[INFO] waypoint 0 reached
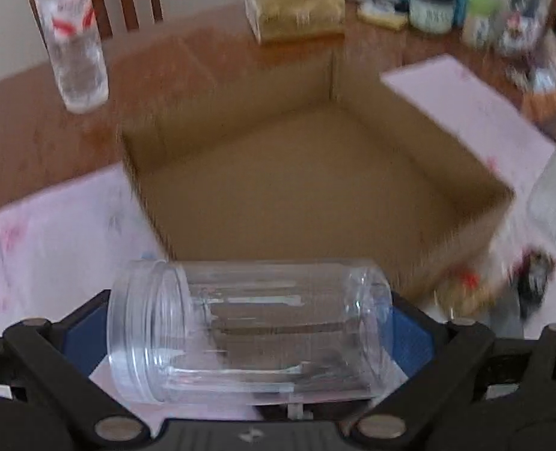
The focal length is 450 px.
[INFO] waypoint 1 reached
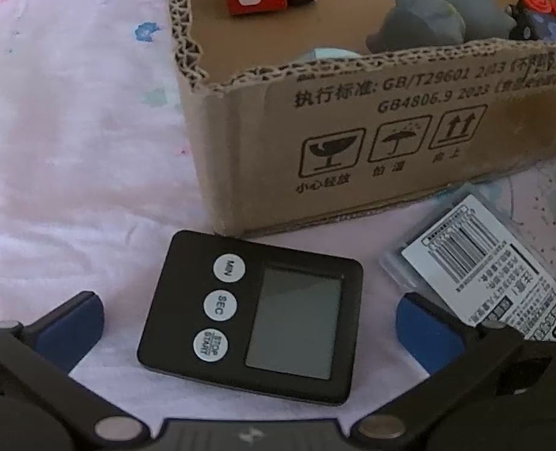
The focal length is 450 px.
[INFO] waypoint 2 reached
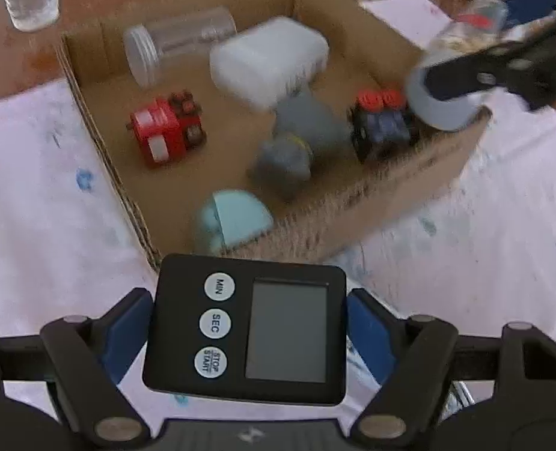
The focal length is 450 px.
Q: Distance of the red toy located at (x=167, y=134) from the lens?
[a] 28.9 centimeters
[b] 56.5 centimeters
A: [a] 28.9 centimeters
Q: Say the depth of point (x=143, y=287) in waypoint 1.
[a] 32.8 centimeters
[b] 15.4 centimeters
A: [b] 15.4 centimeters
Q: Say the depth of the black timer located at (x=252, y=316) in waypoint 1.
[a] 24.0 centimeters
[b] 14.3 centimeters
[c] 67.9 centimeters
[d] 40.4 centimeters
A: [b] 14.3 centimeters
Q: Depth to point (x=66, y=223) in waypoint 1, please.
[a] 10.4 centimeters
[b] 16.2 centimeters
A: [b] 16.2 centimeters
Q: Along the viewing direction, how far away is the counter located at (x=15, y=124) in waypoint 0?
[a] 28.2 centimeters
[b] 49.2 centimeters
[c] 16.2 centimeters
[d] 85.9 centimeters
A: [b] 49.2 centimeters
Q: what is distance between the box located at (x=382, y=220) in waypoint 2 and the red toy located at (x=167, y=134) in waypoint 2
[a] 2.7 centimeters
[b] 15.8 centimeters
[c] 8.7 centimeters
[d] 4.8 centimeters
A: [b] 15.8 centimeters
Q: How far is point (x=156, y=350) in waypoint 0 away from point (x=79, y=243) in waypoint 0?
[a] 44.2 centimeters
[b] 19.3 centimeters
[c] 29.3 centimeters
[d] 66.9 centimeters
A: [c] 29.3 centimeters
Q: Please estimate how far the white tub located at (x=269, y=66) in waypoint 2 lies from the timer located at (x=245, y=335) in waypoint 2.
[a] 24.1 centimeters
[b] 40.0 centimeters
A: [a] 24.1 centimeters
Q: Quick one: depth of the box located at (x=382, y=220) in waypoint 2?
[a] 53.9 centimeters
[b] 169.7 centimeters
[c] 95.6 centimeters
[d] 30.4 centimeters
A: [d] 30.4 centimeters
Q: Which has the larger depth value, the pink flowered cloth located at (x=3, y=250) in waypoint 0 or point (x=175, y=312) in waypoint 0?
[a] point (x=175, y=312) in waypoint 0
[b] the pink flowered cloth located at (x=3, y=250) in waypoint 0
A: [b] the pink flowered cloth located at (x=3, y=250) in waypoint 0
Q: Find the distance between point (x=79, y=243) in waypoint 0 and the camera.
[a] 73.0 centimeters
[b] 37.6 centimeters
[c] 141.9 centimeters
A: [b] 37.6 centimeters
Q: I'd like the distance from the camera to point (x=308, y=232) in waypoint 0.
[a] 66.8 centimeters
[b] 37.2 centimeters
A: [b] 37.2 centimeters
